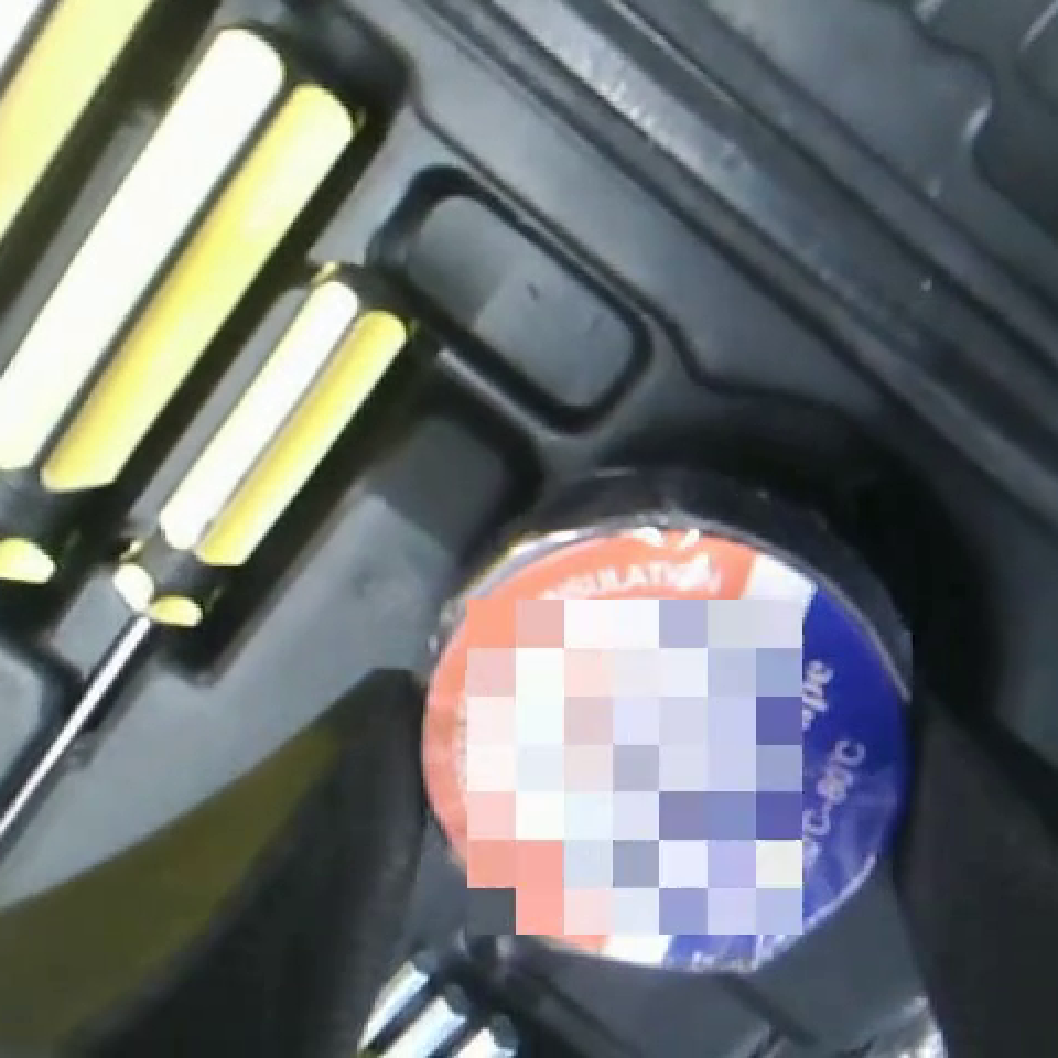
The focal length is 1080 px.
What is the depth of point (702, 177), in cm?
11.3
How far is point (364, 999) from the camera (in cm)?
10.2
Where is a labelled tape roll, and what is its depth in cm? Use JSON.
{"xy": [688, 538], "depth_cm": 10.6}
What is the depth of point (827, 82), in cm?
11.0
